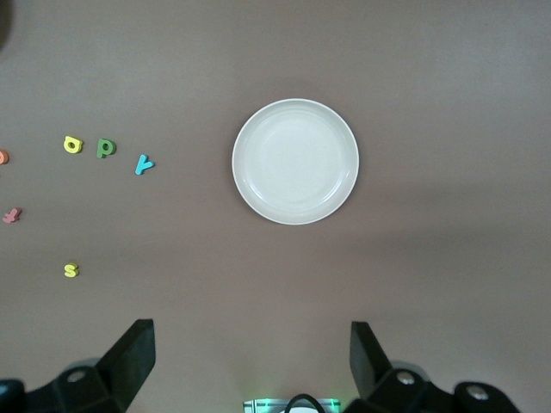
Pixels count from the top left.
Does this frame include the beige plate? yes
